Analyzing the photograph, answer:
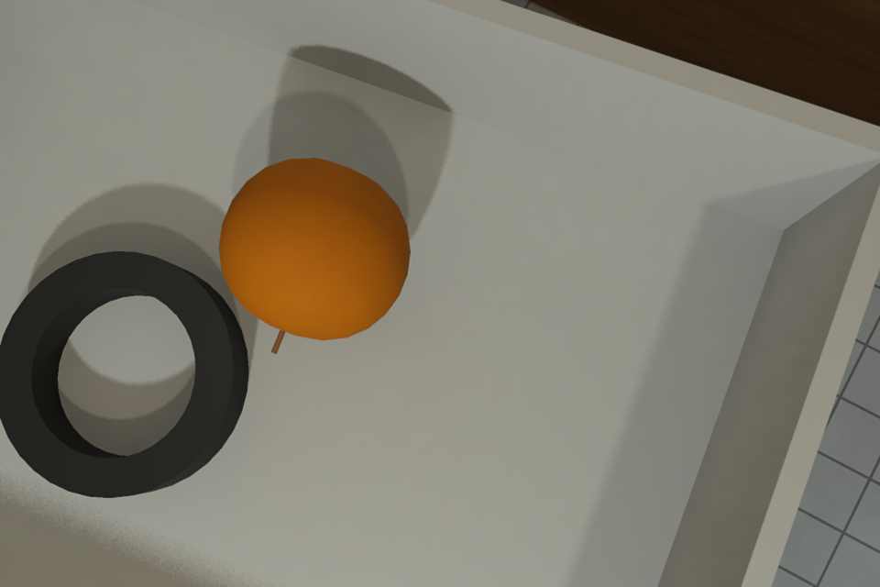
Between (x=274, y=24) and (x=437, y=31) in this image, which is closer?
(x=437, y=31)

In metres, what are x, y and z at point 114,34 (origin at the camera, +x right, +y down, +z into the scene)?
(-0.164, -0.130, 0.452)

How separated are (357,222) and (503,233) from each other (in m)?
0.093

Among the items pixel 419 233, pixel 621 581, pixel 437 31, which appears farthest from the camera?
pixel 419 233

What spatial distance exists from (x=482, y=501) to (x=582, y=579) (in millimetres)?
55

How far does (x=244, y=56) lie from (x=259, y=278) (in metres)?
0.147

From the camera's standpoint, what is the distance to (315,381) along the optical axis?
1.378ft

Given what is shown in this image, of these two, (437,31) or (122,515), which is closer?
(437,31)

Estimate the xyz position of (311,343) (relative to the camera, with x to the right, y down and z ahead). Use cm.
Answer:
(-6.1, 2.3, 42.3)

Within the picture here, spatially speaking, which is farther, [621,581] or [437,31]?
[621,581]

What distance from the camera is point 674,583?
0.368 m

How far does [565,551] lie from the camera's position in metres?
0.400

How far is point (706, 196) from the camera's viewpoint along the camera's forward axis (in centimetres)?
40.9

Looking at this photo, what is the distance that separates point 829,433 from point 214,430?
27.3 centimetres

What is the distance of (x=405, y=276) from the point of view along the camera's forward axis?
0.383 m

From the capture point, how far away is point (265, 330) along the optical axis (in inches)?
16.74

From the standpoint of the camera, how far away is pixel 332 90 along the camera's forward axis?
1.441 feet

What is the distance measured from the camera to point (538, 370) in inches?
16.24

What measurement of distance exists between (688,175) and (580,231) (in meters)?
0.056

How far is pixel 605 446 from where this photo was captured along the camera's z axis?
0.405 metres

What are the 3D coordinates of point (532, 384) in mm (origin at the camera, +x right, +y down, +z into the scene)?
(42, 42, 412)

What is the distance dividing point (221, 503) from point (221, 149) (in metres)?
0.170

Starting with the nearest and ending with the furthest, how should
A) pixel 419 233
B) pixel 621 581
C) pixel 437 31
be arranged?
1. pixel 437 31
2. pixel 621 581
3. pixel 419 233
